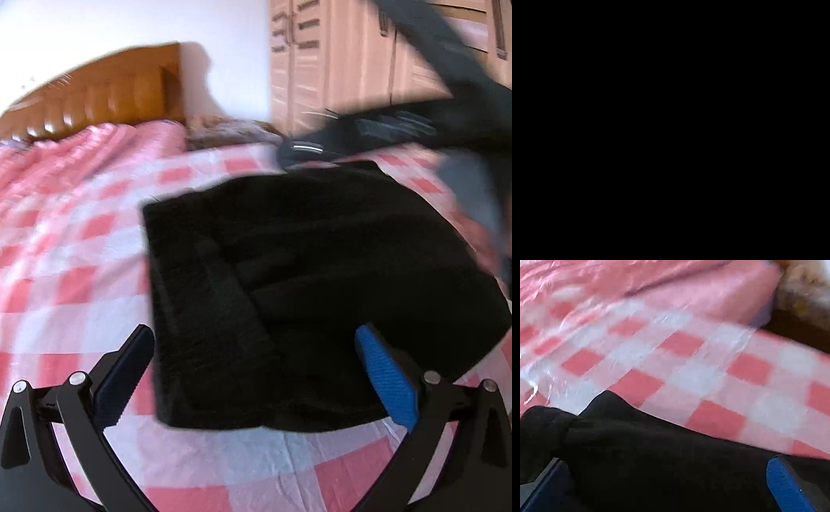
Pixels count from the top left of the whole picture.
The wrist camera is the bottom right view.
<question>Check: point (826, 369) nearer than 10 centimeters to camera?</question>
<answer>no</answer>
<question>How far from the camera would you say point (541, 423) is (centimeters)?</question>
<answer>approx. 16.3 centimeters</answer>
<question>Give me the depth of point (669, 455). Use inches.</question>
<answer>approx. 6.1 inches</answer>
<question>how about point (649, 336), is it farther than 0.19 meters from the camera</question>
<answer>yes</answer>
